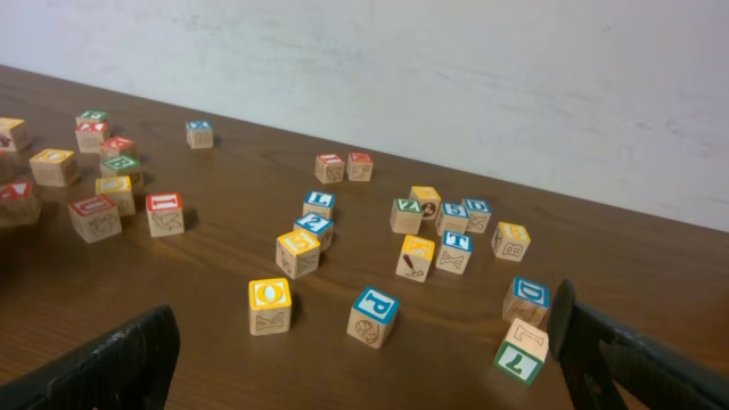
A gripper closing on the numbered cube located at column 373, row 312 needs an opening of about 32 millimetres.
The camera sees the numbered cube located at column 373, row 312 at a depth of 278 millimetres.
The range from the camera to the red-lettered cube located at column 165, row 218 is 350 millimetres.
